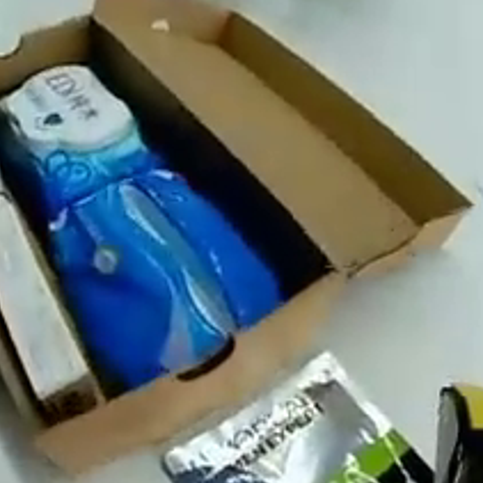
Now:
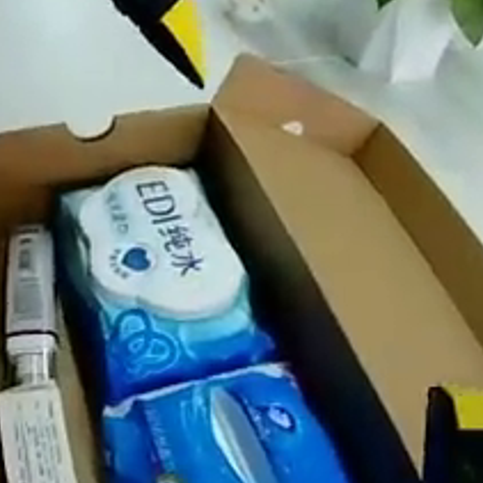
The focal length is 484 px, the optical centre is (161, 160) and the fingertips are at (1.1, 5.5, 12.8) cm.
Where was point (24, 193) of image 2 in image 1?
out of view
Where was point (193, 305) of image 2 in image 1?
[98, 137]
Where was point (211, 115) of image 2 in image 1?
[92, 22]
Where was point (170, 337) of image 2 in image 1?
[86, 162]
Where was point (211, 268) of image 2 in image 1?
[107, 113]
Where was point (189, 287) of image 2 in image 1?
[93, 126]
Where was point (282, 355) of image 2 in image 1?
[173, 168]
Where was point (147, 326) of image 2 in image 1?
[68, 159]
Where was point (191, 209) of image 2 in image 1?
[87, 84]
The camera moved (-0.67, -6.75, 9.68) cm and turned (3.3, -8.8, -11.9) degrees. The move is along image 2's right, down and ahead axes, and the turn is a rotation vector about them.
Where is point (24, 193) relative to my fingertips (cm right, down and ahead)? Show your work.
Match in image 1: out of view, so can't triangulate
Estimated depth ≈ 29.4 cm
Right of the camera ≈ -8.6 cm
Down from the camera ≈ 2.0 cm
From the fingertips = (right, down, depth) - fingertips = (-8.6, 2.0, 29.4) - (1.1, 5.5, 12.8) = (-9.7, -3.5, 16.6) cm
Between the fingers? no
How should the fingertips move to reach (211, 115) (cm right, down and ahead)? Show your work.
Match in image 1: (92, 22)
Lens distortion: too large to triangulate
Estimated depth ≈ 29.7 cm
Right of the camera = (x - centre x) × depth / focal length = (211 - 161) × 29.7 / 484 = 3.1 cm
Down from the camera = (y - centre y) × depth / focal length = (115 - 160) × 29.7 / 484 = -2.8 cm
From the fingertips = (right, down, depth) - fingertips = (3.1, -2.8, 29.7) - (1.1, 5.5, 12.8) = (2.0, -8.3, 16.9) cm
Between the fingers? no
